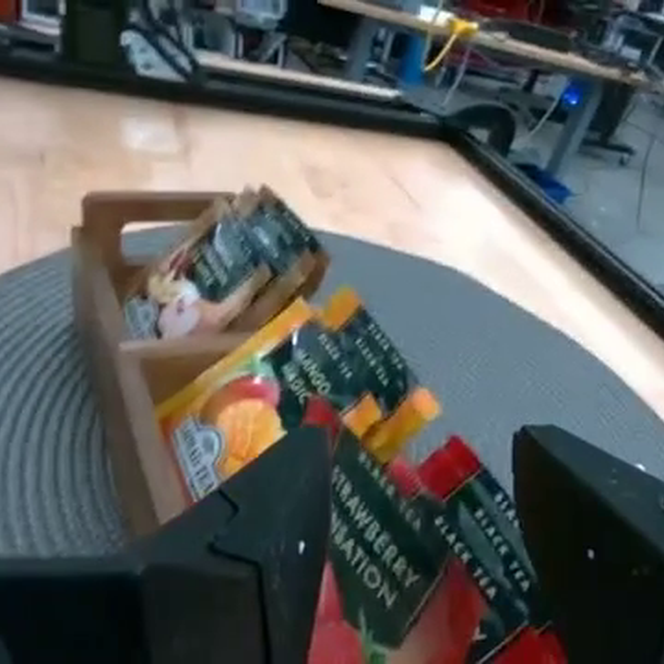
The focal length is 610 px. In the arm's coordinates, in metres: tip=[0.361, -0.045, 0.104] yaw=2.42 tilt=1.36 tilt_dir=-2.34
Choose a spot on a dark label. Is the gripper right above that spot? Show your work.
Dark label: at (388, 561)
Where the gripper would land: (363, 589)
Offset right in the image ≈ 0.005 m
Offset up in the image ≈ 0.006 m
Image right, in the arm's axes = (cos(yaw), sin(yaw)) = (cos(2.42), sin(2.42)) = (-0.751, 0.661)
Image up, in the arm's axes = (-sin(yaw), cos(yaw)) = (-0.661, -0.751)
Move = offset right × image right + offset up × image up = 0.005 × (-0.751, 0.661) + 0.006 × (-0.661, -0.751) = (-0.008, -0.001) m
Target = tip + move = (0.361, -0.045) + (-0.008, -0.001) = (0.353, -0.046) m
Distance to move = √((-0.008)² + (-0.001)²) = 0.008 m
Lined up (within 0.02 m)? 0.008 < 0.02, so yes
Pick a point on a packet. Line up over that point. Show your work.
Packet: at (408, 404)
Where the gripper would land: (363, 589)
Offset right in the image ≈ 0.013 m
Offset up in the image ≈ 0.062 m
Image right, in the arm's axes = (cos(yaw), sin(yaw)) = (cos(2.42), sin(2.42)) = (-0.751, 0.661)
Image up, in the arm's axes = (-sin(yaw), cos(yaw)) = (-0.661, -0.751)
Move = offset right × image right + offset up × image up = 0.013 × (-0.751, 0.661) + 0.062 × (-0.661, -0.751) = (-0.051, -0.038) m
Target = tip + move = (0.361, -0.045) + (-0.051, -0.038) = (0.310, -0.083) m
Distance to move = √((-0.051)² + (-0.038)²) = 0.064 m
Already lined up (within 0.02 m)? 0.064 ≥ 0.02, so no
